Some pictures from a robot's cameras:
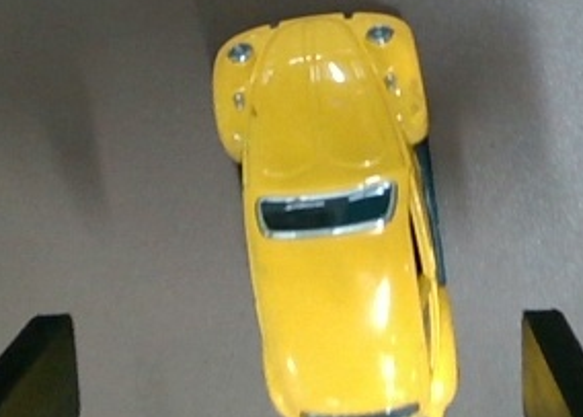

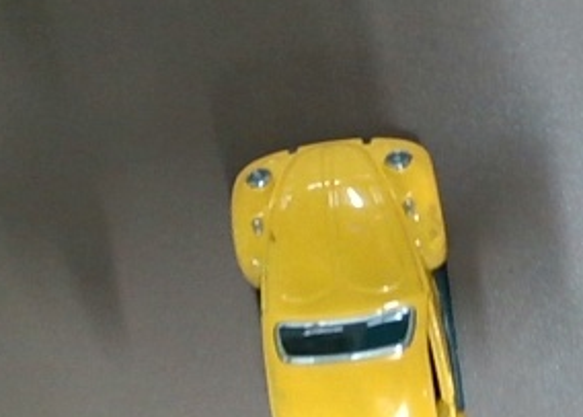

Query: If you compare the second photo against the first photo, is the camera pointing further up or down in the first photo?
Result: down
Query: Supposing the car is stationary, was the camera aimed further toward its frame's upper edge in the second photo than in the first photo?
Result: yes
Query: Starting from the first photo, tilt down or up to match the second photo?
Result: up
